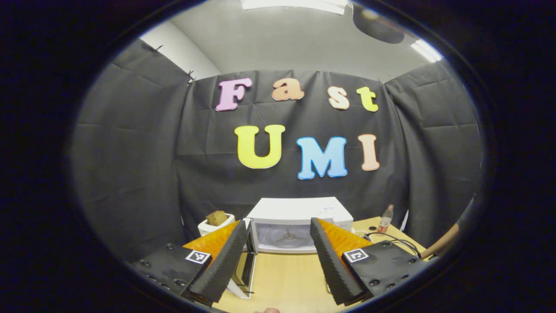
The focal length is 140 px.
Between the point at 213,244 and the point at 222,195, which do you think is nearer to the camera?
the point at 213,244

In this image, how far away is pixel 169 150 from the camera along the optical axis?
80.9cm

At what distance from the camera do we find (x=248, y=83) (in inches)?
40.85

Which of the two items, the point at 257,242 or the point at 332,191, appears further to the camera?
the point at 332,191

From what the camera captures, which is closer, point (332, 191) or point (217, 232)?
point (217, 232)

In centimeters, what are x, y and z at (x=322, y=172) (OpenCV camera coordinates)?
(31.0, 10.9, 93.6)

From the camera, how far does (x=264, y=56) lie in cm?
200.0

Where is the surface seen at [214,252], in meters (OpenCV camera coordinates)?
(-0.048, 0.081, 0.074)

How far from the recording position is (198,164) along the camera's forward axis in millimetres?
894

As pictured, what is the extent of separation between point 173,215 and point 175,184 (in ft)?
0.893

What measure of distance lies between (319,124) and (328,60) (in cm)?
215.7

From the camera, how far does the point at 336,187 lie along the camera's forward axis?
0.924m

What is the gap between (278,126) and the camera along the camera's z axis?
967mm

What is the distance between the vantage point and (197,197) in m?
0.870

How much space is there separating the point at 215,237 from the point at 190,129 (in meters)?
1.112

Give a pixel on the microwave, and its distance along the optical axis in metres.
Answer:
[299,218], 0.501 metres

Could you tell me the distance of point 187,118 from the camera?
3.096ft

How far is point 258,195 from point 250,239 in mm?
404
